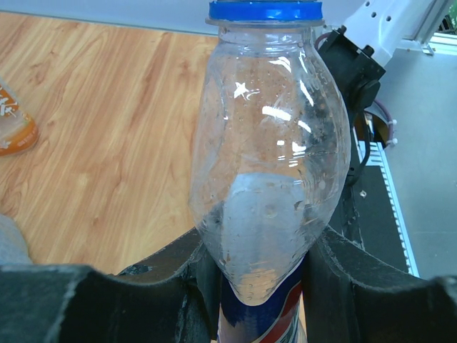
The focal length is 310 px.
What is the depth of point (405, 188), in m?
0.452
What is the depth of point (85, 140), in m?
0.430
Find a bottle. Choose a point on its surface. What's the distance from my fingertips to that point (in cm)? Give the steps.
Where the fingertips would meet: at (264, 210), depth ≈ 14.9 cm
Bottle: at (270, 158), depth ≈ 8.0 cm
Ahead = object depth - fingertip depth = 8.0 - 14.9 = -6.9 cm
Right of the fingertips ≈ 0.2 cm
Down from the fingertips ≈ -2.1 cm
Distance = √(ahead² + right² + down²) = √((-6.9)² + 0.2² + (-2.1)²) = 7.2 cm
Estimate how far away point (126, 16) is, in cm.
66.6
